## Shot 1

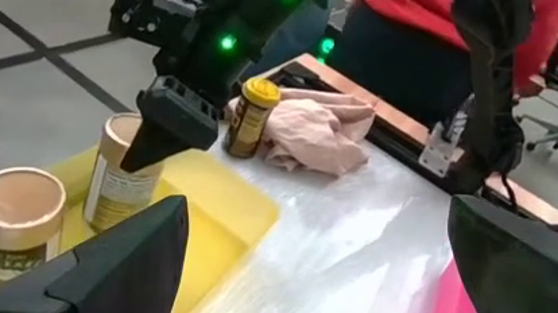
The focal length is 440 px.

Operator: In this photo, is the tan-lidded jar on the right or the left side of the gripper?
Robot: left
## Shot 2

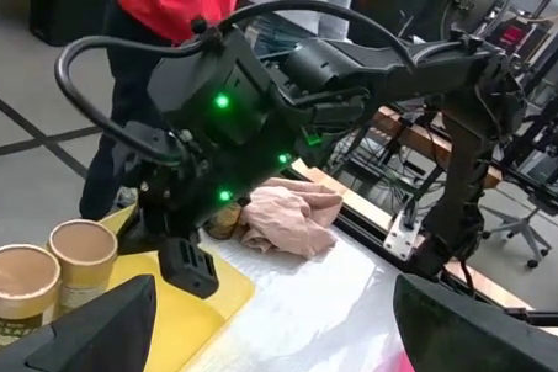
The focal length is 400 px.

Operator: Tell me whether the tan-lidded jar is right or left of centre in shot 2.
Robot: left
